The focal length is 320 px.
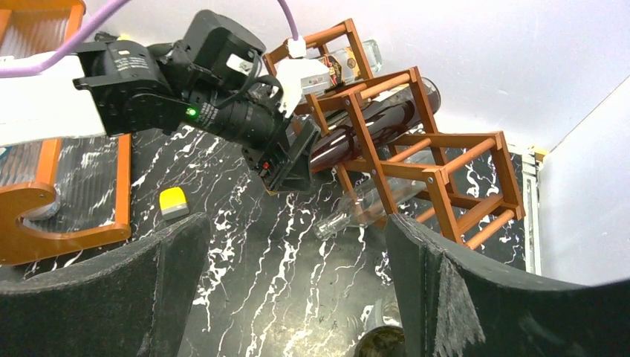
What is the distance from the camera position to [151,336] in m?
0.095

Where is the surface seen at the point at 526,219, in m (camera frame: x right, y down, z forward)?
(0.410, 0.072, 0.621)

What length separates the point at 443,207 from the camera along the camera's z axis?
14.67 inches

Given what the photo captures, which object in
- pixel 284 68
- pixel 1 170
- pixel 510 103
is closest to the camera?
pixel 284 68

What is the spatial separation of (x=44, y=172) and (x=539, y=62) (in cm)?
81.1

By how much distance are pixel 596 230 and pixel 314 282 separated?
17.62 inches

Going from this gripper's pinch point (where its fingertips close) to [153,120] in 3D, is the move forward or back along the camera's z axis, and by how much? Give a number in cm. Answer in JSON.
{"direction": "forward", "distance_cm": 14.9}

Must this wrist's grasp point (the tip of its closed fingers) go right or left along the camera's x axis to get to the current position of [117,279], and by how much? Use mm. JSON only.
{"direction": "left", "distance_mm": 41}

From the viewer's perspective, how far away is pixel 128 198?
22.13 inches

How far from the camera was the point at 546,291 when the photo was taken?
4.9cm

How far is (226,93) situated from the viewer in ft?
1.121

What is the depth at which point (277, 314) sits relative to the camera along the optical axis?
48.9 cm

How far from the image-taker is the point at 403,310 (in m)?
0.124

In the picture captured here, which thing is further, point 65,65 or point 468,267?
point 65,65

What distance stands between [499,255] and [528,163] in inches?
10.27

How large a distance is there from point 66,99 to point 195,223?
0.718ft

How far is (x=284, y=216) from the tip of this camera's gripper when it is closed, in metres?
0.442

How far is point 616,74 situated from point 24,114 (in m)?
0.822

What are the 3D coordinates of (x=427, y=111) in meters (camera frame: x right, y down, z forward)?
(0.171, -0.107, 0.490)

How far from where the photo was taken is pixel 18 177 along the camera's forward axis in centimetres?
42.2

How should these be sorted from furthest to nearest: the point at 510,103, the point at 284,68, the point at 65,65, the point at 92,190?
the point at 510,103, the point at 92,190, the point at 284,68, the point at 65,65

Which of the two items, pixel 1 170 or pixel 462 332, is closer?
pixel 462 332

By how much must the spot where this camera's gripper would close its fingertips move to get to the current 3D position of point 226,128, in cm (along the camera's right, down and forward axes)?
(-9.1, -7.7, 20.7)

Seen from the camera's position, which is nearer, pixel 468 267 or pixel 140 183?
pixel 468 267

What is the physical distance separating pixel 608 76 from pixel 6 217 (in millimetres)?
957

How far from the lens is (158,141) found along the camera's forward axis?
66.6 centimetres

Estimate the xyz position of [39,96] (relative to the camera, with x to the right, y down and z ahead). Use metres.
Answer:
(-0.218, -0.068, 0.252)
